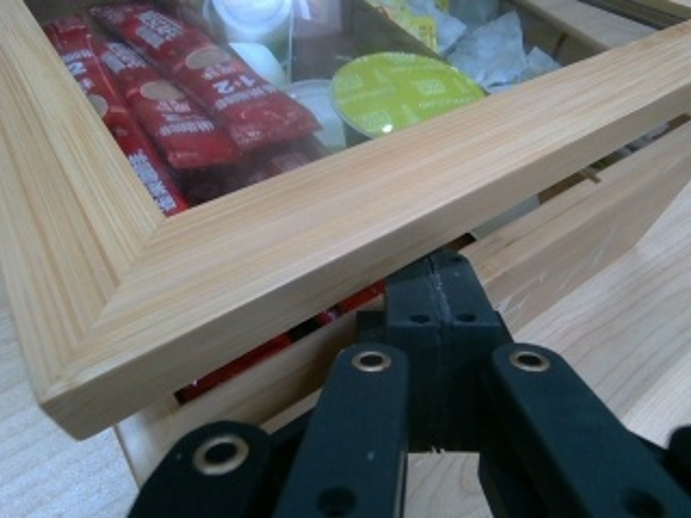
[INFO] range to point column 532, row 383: 0.06 m.
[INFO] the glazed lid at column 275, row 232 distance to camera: 0.08 m.
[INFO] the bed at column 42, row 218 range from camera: No bed in this image.
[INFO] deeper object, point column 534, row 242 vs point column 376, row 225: Point column 534, row 242.
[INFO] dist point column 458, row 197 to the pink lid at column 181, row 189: Not in this picture.
